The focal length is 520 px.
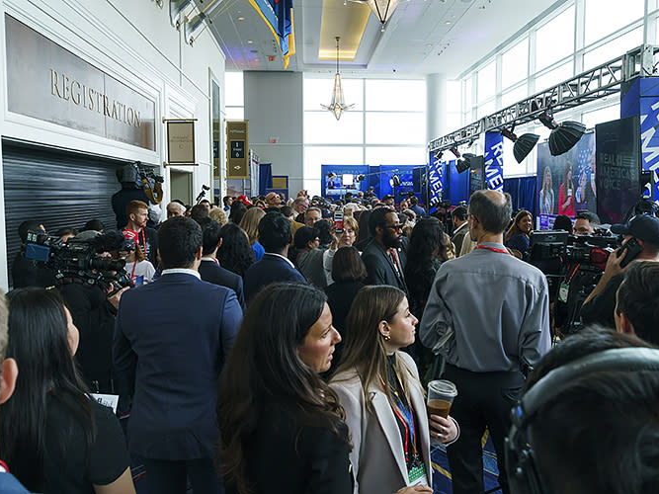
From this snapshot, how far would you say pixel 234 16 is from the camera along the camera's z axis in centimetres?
1219

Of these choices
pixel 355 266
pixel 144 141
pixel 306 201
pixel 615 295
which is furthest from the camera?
pixel 306 201

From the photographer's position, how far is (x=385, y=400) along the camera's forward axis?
1667 millimetres

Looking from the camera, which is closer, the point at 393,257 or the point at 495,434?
the point at 495,434

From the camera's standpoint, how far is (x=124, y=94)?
6.27 metres

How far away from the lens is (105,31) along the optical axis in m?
5.47

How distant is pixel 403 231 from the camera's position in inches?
235

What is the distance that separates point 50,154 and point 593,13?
12.8 m

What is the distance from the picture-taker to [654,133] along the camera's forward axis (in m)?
5.88

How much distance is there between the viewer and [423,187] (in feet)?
61.4

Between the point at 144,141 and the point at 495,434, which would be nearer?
the point at 495,434

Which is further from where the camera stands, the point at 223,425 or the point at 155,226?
the point at 155,226

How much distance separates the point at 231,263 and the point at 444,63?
17892 mm

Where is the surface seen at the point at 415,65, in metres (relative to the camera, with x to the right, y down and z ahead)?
(3.25, -6.84, 19.38)

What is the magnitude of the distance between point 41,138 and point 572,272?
4.26m

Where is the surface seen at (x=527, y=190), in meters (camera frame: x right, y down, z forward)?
(5.42, -1.56, 13.99)

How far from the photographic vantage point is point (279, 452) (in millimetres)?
1203

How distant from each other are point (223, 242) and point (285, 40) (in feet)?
22.5

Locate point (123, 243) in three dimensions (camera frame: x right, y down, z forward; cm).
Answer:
(-103, -2, 261)

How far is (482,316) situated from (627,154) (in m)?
4.89

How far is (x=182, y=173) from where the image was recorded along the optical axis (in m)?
9.80

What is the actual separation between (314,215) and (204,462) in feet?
14.3

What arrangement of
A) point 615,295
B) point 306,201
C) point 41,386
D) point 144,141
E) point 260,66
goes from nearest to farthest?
point 41,386, point 615,295, point 144,141, point 306,201, point 260,66
